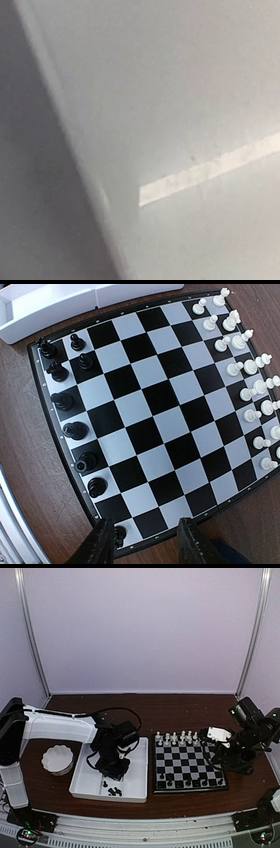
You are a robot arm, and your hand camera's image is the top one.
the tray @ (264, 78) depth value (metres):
0.089
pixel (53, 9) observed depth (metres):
0.076
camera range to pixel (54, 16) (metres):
0.076
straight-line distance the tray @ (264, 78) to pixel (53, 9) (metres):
0.046
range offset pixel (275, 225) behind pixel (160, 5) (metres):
0.022
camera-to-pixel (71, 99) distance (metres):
0.081
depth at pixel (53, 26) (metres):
0.076
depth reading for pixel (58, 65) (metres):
0.079
